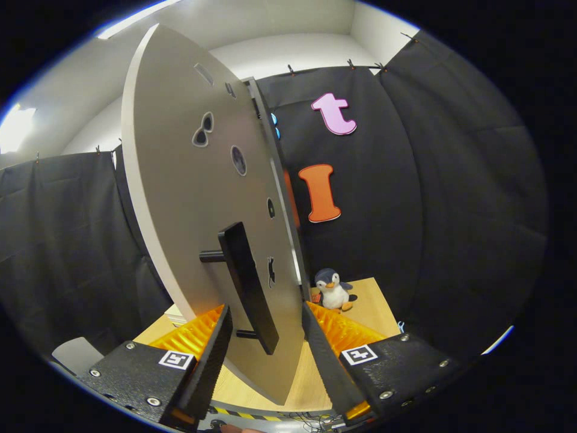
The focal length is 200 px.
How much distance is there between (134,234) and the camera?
3.285 feet

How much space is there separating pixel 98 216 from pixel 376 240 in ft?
5.43

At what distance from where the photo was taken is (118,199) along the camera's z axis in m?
0.96

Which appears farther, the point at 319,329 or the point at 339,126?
the point at 339,126

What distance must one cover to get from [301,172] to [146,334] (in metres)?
1.22

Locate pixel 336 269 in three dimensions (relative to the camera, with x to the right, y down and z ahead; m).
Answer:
(0.261, 0.316, 0.997)

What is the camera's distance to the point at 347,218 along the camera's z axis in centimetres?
93.7

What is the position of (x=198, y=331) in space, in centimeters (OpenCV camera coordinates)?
(-5.2, 8.1, 9.1)

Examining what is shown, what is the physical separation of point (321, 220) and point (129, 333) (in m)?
1.46

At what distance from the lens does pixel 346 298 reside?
0.72 meters

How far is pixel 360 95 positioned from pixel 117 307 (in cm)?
198.6

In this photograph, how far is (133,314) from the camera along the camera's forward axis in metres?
0.81

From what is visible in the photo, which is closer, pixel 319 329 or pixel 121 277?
pixel 319 329

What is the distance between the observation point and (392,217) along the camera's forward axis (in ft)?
2.92

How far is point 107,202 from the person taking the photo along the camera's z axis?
34.83 inches

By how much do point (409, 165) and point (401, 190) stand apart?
0.501 feet

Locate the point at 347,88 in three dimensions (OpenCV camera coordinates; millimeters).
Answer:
(342, -772, 790)

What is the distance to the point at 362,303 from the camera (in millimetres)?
709

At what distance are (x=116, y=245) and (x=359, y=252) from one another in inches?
57.16

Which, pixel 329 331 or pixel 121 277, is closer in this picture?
pixel 329 331

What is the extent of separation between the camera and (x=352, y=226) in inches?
36.94
